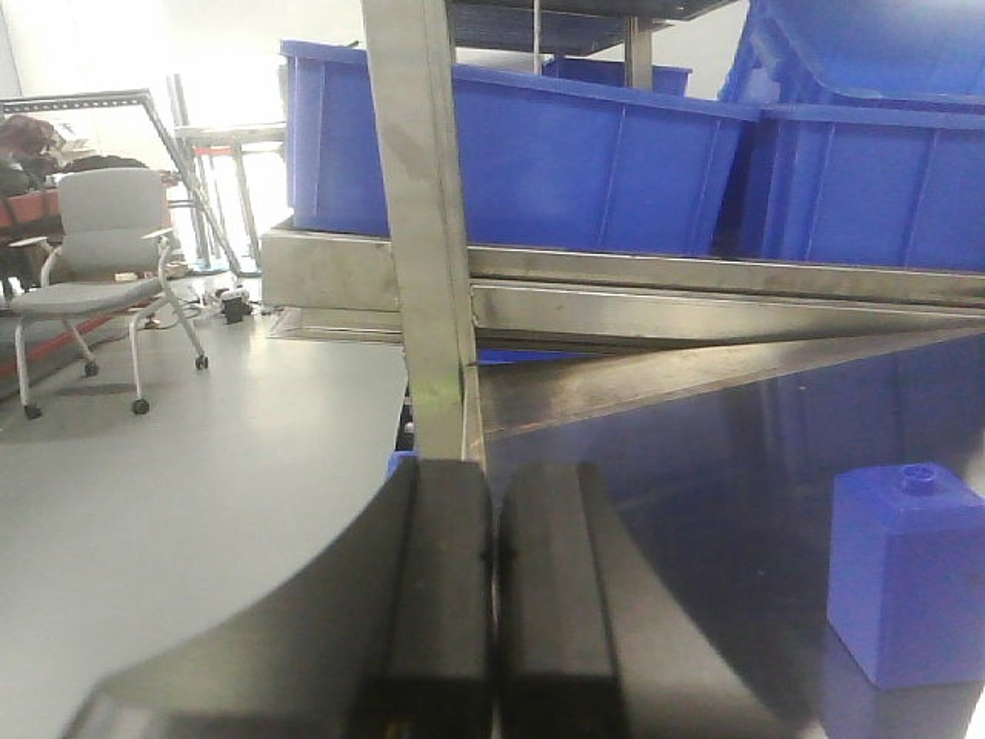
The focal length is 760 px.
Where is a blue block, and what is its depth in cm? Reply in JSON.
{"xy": [908, 524], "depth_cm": 27.1}
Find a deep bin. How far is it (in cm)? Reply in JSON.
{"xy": [853, 185], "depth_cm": 71.5}
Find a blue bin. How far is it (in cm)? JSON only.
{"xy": [573, 165], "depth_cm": 74.6}
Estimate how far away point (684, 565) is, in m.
0.369
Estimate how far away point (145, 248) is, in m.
2.551
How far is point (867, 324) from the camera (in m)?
0.705
